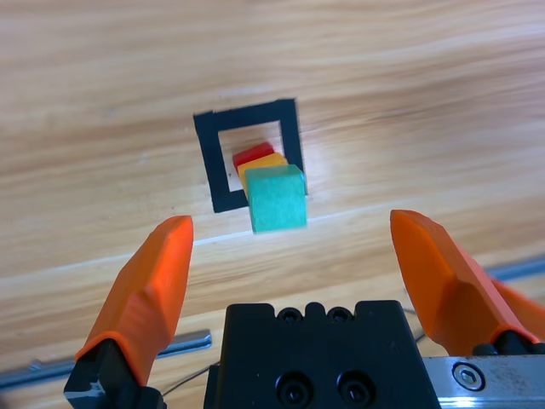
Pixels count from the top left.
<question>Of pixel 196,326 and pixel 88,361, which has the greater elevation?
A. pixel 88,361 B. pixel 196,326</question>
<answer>A</answer>
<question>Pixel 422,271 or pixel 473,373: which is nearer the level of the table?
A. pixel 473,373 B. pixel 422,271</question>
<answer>B</answer>
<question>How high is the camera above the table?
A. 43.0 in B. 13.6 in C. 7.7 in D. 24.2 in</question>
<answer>B</answer>
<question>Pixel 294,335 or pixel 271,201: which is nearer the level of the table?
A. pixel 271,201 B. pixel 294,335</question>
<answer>A</answer>
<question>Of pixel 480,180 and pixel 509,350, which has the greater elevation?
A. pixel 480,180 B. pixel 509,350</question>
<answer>B</answer>
